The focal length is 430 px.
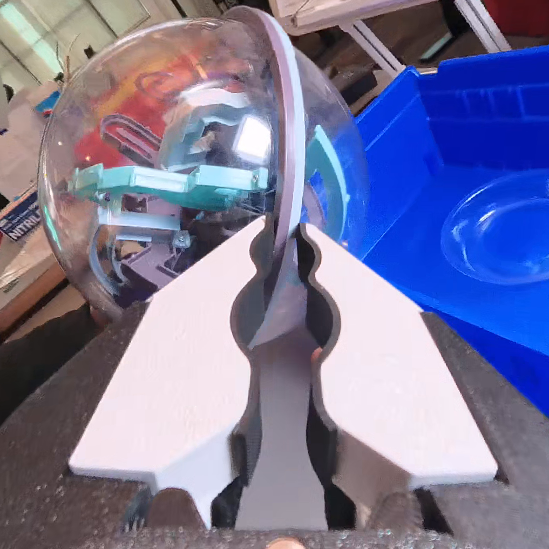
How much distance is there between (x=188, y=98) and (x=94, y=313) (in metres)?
0.342

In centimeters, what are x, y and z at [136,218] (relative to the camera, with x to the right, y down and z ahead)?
(-5.0, -2.1, 15.9)

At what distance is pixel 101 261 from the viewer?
6.56 inches

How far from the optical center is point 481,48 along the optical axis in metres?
1.960

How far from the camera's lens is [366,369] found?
0.262 ft

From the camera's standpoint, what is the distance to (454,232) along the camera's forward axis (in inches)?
13.53

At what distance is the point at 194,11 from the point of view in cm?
490.4

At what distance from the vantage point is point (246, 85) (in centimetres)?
15.1

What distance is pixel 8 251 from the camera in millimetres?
1045

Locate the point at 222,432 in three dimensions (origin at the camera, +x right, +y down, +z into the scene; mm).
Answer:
(-8, 25, 70)

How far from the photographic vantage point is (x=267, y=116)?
0.147 metres

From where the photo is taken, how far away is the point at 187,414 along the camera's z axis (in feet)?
0.239

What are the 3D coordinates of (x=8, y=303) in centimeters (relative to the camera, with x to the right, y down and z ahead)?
(-45.3, 4.9, 76.3)
